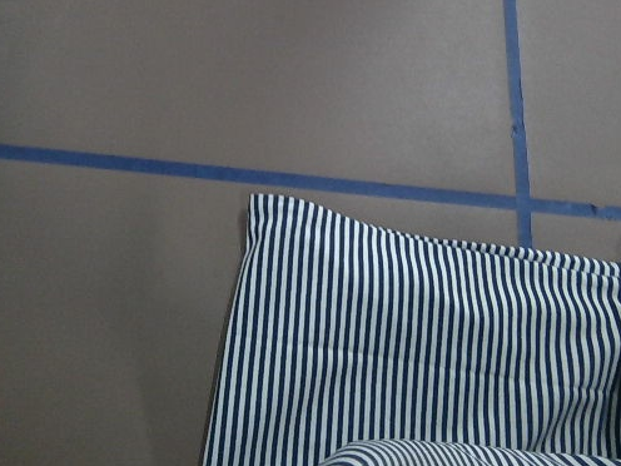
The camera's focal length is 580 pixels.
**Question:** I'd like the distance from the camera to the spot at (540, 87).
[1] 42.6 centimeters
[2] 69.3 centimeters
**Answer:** [1]

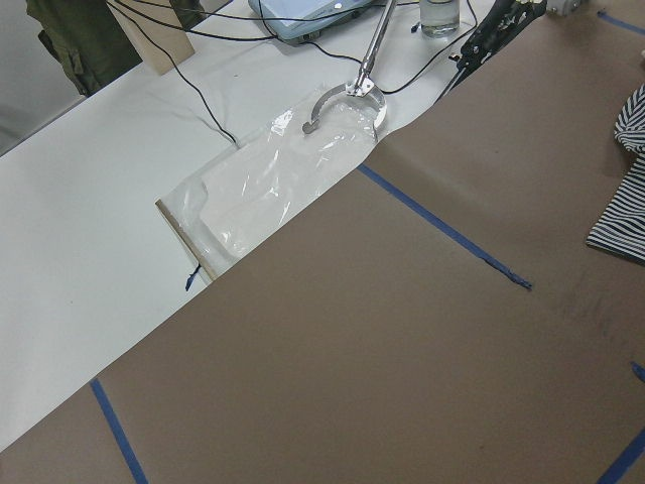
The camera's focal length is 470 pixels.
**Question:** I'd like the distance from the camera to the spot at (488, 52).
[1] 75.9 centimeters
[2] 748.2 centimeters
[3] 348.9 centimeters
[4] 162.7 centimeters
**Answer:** [1]

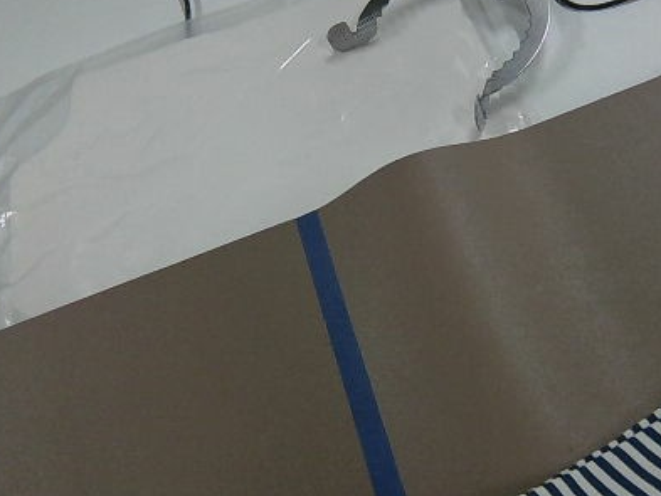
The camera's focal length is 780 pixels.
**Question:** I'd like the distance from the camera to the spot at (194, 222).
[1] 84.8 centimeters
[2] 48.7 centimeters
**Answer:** [2]

